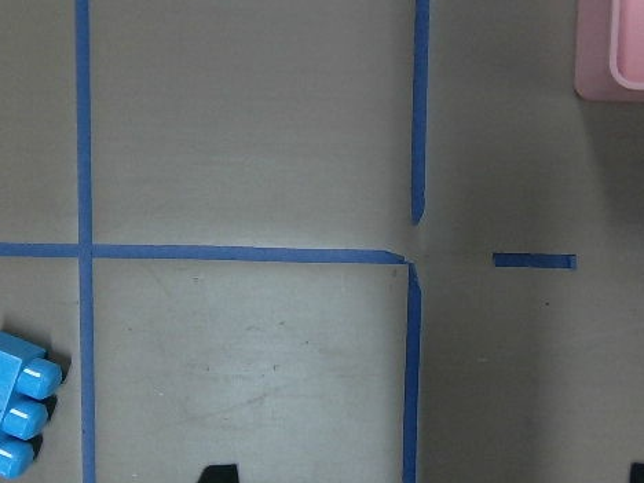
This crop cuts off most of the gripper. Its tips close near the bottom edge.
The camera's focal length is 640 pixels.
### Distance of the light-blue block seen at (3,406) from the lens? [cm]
44.4 cm or so.

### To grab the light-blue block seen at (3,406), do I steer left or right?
Should be left.

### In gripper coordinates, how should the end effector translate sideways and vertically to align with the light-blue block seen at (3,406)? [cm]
Move 28.4 cm left and 8.7 cm down.

